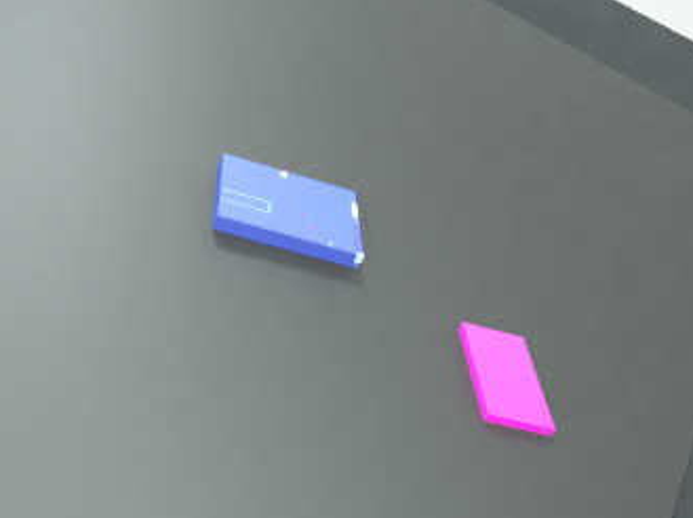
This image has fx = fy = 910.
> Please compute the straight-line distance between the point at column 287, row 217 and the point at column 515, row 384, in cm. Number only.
14
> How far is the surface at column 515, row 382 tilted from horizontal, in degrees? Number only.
0
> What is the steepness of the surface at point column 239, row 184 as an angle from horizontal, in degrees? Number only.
0
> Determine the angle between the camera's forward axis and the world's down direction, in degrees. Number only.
57
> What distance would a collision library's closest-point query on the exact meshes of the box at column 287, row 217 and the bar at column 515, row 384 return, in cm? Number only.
6
